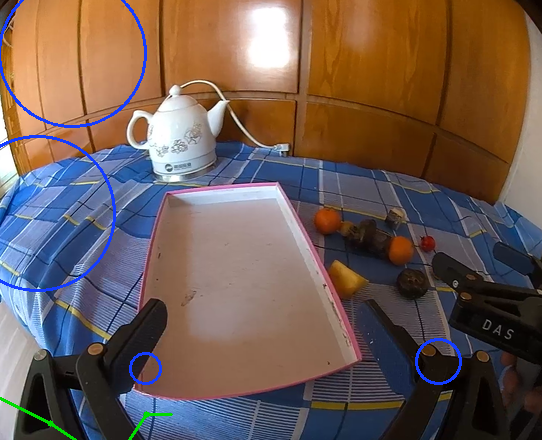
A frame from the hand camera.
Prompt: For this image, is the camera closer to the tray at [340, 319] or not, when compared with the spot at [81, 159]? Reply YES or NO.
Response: YES

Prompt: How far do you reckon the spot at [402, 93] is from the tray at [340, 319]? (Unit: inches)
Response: About 22.0 inches, straight-line.

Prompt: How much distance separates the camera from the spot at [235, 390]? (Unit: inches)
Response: The depth is 5.9 inches.

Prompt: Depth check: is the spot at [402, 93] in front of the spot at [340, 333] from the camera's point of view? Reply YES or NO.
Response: NO

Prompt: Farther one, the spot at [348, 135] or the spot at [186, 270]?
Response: The spot at [348, 135] sits farther back.

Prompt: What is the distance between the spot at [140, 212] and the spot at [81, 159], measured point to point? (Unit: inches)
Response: Looks like 21.8 inches.

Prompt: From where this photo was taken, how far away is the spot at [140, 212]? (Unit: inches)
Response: I'd say 13.8 inches.

